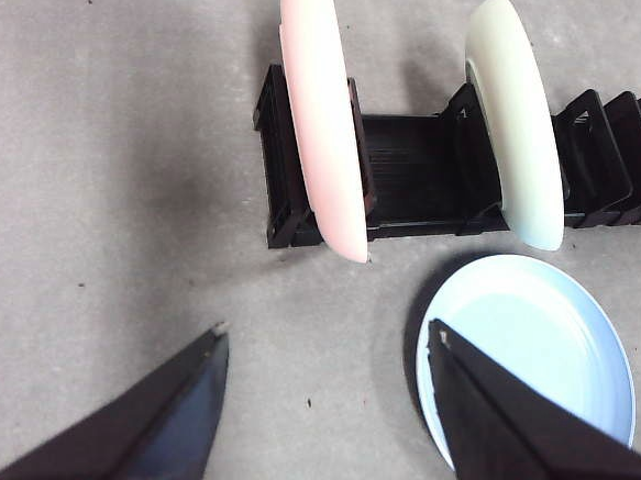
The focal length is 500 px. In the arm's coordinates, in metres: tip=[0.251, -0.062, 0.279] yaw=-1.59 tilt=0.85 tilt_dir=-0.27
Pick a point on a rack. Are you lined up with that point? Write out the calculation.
Rack: at (408, 171)
Where the gripper would land if it went straight down: (231, 419)
Gap right in the image ≈ 0.139 m
Gap up in the image ≈ 0.210 m
Image right, in the arm's axes = (cos(yaw), sin(yaw)) = (cos(-1.59), sin(-1.59)) = (-0.019, -1.000)
Image up, in the arm's axes = (-sin(yaw), cos(yaw)) = (1.000, -0.019)
Move = gap right · image right + gap up · image up = 0.139 · (-0.019, -1.000) + 0.210 · (1.000, -0.019) = (0.207, -0.143) m
New position = tip + move = (0.251, -0.062) + (0.207, -0.143) = (0.458, -0.205) m
Length of the move = √(0.207² + (-0.143)²) = 0.252 m
Lined up (within 0.02 m)? 0.252 ≥ 0.02, so no
